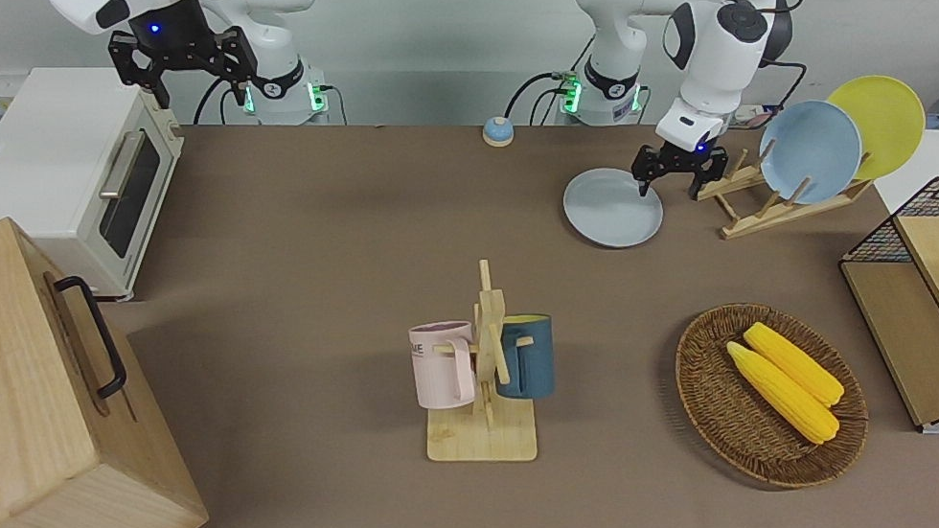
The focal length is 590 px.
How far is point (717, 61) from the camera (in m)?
0.815
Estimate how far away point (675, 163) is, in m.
0.985
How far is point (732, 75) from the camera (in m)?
0.820
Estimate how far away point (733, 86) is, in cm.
83.5
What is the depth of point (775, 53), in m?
0.889
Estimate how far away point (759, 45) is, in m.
0.795
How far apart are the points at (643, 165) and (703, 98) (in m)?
0.163
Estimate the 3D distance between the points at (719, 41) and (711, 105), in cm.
9.8
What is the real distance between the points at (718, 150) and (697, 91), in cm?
16.8
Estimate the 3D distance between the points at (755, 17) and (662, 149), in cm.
25.2
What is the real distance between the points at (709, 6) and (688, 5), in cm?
3.7
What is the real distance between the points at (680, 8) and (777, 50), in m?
0.158
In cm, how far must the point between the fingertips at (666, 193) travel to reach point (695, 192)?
4.8
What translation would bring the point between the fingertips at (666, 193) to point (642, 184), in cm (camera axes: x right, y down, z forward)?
-5.3, -1.3, -2.8
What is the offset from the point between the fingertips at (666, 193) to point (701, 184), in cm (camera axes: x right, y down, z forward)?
5.1, -1.3, -3.2
